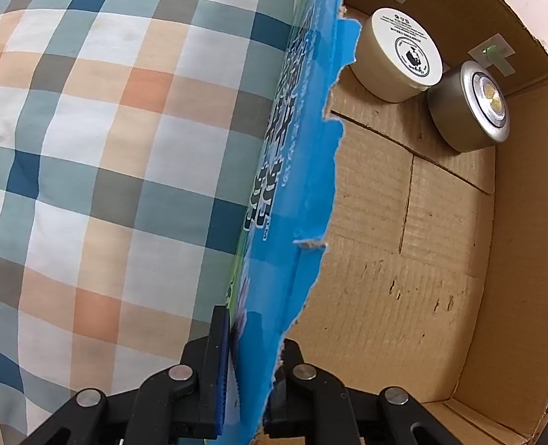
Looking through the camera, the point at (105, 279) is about 15.8 centimeters away.
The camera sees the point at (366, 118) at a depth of 20.8 centimeters.
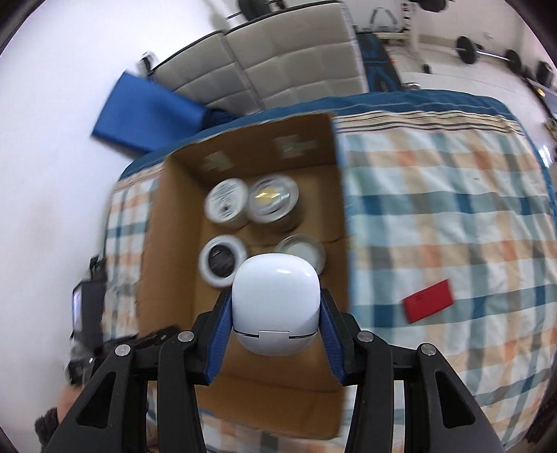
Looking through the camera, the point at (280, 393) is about 22.8 centimeters away.
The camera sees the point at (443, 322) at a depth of 20.5 centimeters.
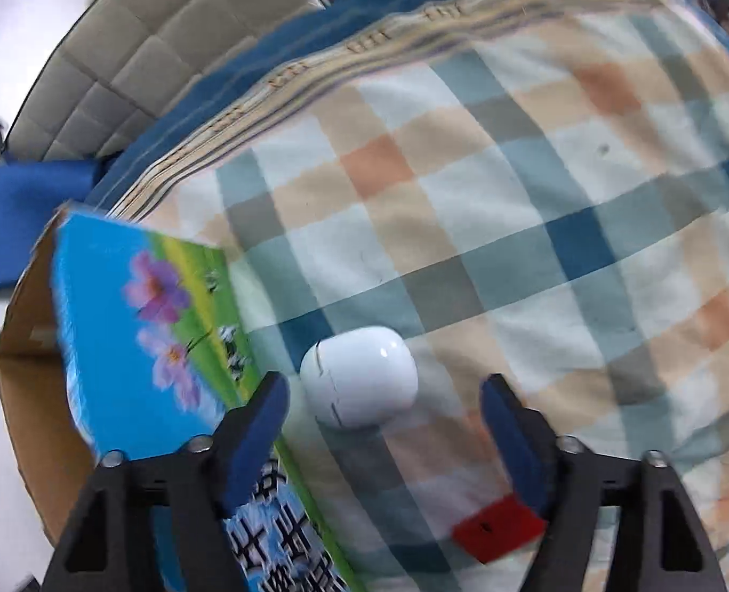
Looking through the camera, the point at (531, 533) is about 12.8 centimeters away.
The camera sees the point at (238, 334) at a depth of 17.5 centimeters.
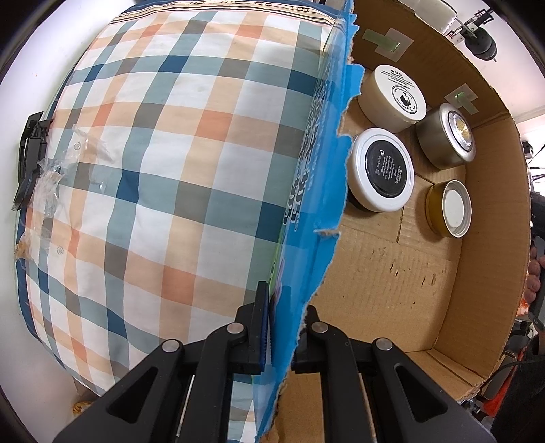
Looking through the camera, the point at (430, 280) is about 19.1 centimeters away.
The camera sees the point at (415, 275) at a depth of 18.8 centimeters.
